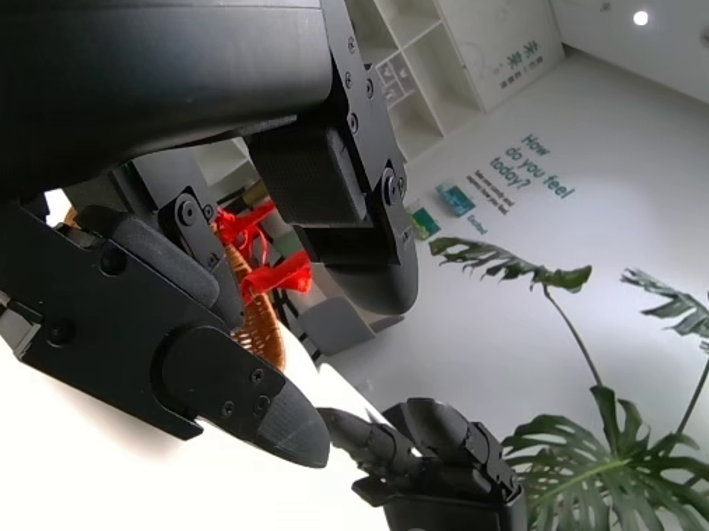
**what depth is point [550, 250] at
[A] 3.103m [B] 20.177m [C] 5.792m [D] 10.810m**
A

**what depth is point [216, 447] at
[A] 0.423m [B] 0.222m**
A

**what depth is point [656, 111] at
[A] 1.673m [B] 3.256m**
B

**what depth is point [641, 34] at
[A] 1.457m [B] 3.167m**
B

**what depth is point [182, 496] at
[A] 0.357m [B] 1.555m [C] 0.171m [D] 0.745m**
A

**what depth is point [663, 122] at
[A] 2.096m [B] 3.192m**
B

